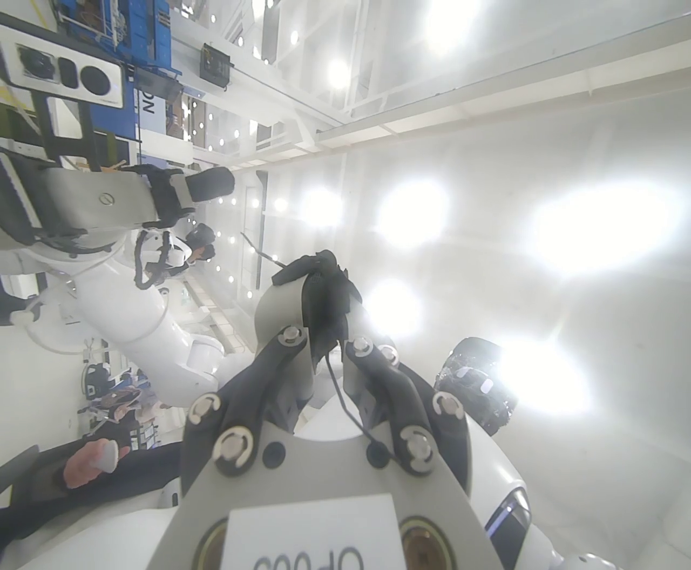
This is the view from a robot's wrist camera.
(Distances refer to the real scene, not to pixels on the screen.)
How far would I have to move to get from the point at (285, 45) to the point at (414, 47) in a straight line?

2.9 m

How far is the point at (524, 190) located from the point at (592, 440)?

3.2 m

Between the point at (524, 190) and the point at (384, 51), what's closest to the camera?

The point at (524, 190)

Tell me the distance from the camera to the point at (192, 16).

3.9 m

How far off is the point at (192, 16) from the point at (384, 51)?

3.2 m

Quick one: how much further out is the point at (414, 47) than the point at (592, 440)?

1.0 m

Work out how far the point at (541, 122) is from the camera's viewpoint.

3.1 m

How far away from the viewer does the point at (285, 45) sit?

5.1 m

